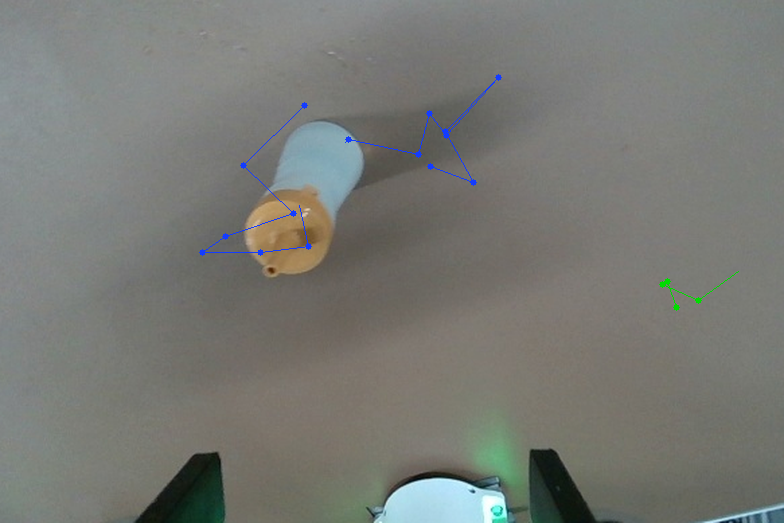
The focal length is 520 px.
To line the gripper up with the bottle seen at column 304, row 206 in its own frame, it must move 3 inches up.
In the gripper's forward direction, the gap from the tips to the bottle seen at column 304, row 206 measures 7 inches.
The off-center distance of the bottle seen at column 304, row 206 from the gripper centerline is 2 inches left.
